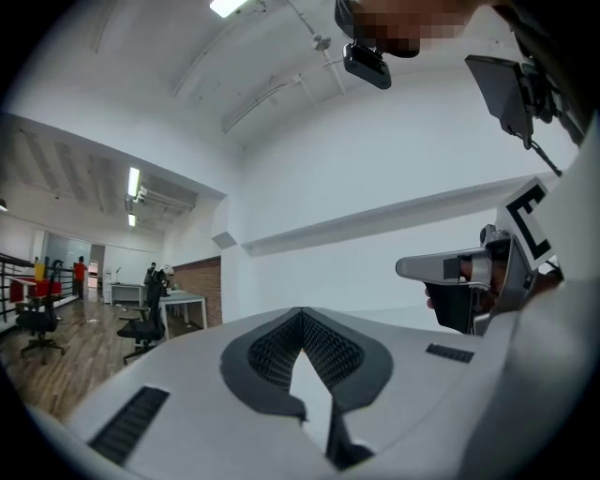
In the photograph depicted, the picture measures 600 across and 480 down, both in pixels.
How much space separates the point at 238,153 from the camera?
1911 mm

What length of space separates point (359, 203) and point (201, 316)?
328.1 centimetres

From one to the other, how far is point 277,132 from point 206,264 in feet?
8.364

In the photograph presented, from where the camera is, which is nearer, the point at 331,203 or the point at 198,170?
the point at 331,203

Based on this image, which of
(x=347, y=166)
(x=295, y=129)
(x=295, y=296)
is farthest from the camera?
(x=295, y=129)

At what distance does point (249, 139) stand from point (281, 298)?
2.311m

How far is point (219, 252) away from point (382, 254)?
210.0 centimetres

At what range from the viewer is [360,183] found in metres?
0.978

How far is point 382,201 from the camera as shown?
87.6 centimetres

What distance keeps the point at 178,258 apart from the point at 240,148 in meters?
3.317

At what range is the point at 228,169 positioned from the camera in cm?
173.1

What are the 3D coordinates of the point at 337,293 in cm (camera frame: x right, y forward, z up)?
(31.4, 109.8, -46.6)

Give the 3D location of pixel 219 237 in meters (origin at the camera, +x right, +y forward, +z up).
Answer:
(-0.984, 1.628, -0.001)

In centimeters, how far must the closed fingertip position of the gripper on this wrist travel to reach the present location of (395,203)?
100.1

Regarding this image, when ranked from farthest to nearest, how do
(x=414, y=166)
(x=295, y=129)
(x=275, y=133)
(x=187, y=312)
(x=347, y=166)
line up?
(x=187, y=312), (x=275, y=133), (x=295, y=129), (x=347, y=166), (x=414, y=166)

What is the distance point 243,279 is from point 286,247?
2.140 ft

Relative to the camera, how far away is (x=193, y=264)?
274.1 cm

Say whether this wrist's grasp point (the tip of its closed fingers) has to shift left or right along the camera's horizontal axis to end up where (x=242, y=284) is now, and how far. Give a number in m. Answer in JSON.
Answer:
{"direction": "left", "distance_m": 0.658}

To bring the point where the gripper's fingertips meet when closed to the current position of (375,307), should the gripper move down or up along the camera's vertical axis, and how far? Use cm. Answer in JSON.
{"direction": "down", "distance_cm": 48.0}

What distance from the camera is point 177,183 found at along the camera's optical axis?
1.282m

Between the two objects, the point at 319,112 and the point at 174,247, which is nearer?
the point at 319,112

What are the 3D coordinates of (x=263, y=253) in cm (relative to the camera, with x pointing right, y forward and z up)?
(-40.3, 159.6, -18.5)

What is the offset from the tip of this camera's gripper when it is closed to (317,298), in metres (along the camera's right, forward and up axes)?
(0.154, 1.068, -0.484)

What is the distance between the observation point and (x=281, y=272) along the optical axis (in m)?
1.423

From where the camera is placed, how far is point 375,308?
927 millimetres

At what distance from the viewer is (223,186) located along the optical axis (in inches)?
64.53

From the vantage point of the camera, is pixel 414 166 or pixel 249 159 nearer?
pixel 414 166
